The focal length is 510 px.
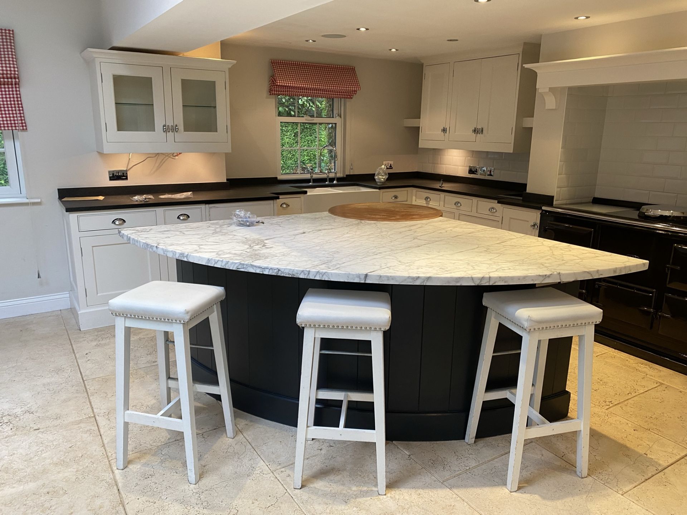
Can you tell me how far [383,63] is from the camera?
19.2 feet

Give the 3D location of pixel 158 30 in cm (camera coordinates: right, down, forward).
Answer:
(-114, -140, 313)

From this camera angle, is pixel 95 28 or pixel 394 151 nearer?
pixel 95 28

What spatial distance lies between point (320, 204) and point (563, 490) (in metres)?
3.40

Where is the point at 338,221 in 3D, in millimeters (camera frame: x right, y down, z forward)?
(-32, -222, 3115)

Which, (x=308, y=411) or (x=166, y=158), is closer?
(x=308, y=411)

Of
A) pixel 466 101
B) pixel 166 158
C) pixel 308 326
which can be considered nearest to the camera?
pixel 308 326

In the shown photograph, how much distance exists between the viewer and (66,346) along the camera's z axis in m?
3.53

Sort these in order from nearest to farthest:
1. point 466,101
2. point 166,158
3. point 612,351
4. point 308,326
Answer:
point 308,326
point 612,351
point 166,158
point 466,101

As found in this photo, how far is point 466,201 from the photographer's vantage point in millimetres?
5055

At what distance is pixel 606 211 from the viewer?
385cm

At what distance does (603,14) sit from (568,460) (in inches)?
118

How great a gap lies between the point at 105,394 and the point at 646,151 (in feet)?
13.8

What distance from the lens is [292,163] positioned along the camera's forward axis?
5551mm

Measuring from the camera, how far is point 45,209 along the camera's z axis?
13.3ft

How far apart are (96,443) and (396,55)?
4.76m

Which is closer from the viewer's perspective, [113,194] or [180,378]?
[180,378]

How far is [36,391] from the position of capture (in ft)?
9.58

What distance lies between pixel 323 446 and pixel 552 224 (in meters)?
2.65

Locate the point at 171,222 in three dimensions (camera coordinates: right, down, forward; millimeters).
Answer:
(-1359, -275, 4012)

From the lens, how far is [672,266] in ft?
10.7

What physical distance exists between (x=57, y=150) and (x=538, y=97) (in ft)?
13.0

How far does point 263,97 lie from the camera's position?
5.14m
